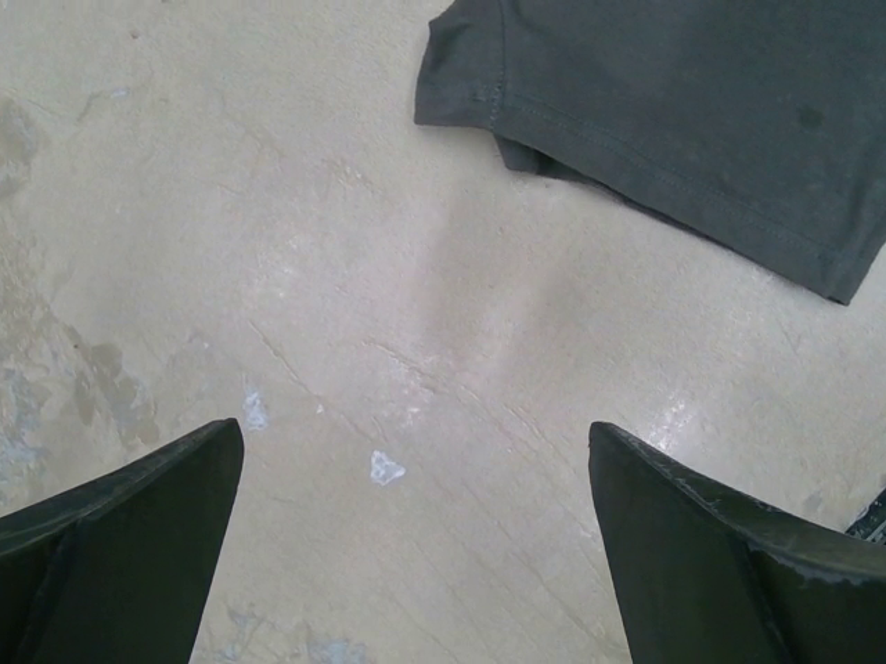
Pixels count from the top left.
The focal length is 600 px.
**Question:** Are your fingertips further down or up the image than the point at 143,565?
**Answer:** up

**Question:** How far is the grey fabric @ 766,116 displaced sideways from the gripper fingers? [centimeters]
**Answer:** 13.1 centimeters right

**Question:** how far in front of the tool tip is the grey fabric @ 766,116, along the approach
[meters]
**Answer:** 0.132 meters

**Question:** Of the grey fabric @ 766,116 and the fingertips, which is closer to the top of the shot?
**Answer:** the grey fabric @ 766,116

